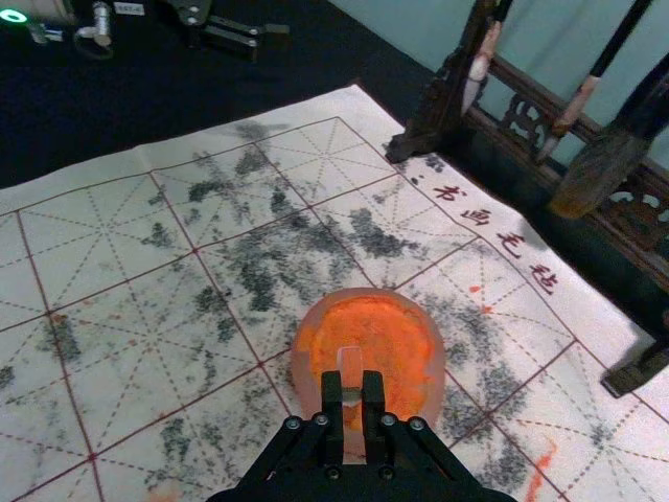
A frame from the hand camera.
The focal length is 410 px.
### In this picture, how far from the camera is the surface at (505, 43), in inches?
16.6in

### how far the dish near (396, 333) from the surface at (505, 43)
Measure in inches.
13.5in

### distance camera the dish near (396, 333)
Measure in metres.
0.257m

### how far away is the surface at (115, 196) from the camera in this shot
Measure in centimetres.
32.7cm

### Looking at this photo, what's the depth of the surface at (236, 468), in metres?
0.217m

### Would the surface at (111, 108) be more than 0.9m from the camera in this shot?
no

